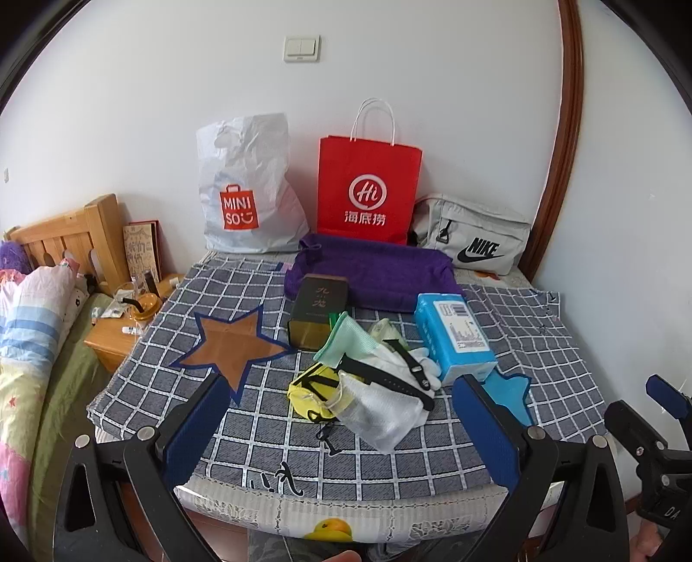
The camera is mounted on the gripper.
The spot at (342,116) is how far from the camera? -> approximately 55.6 centimeters
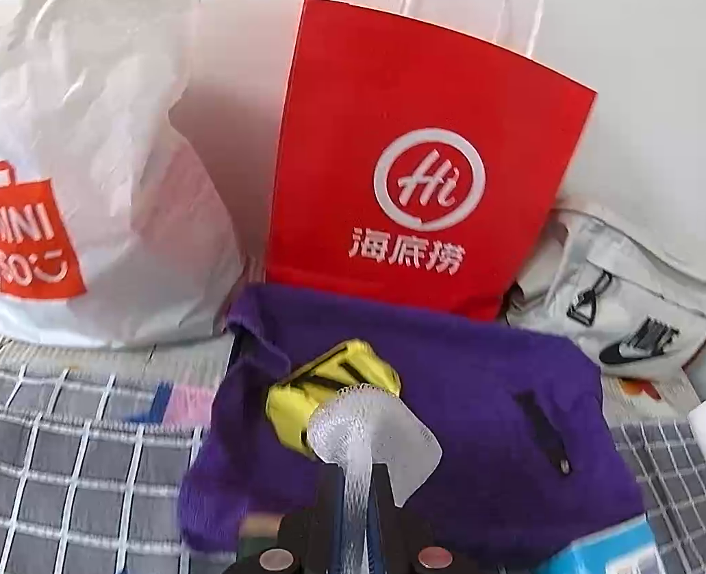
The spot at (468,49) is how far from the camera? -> approximately 25.2 centimeters
